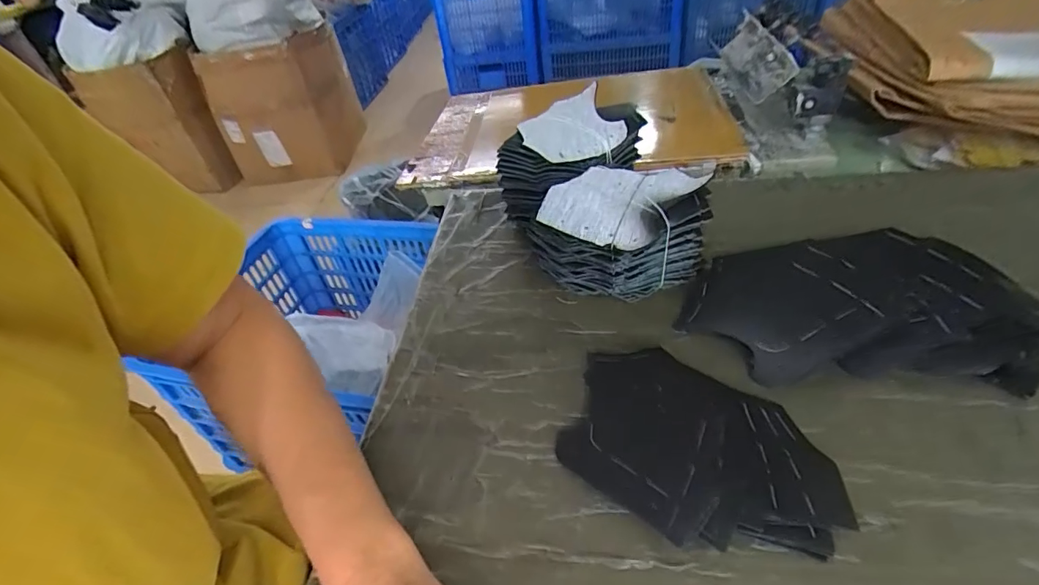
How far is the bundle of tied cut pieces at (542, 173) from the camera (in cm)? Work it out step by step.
Endpoints: (501, 194), (645, 119)
Real size ≈ 17.8 cm
Size in pixels = √((645 - 501)² + (194 - 119)²) = 162 px
Focal length ≈ 490 px
Depth = focal length · real size / size in pixels = 490 · 17.8 / 162 = 53.8 cm
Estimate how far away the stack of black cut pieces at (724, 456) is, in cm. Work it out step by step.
Endpoints: (585, 399), (858, 528)
Real size ≈ 20.3 cm
Size in pixels = √((858 - 585)² + (528 - 399)²) = 302 px
Depth = focal length · real size / size in pixels = 490 · 20.3 / 302 = 32.9 cm
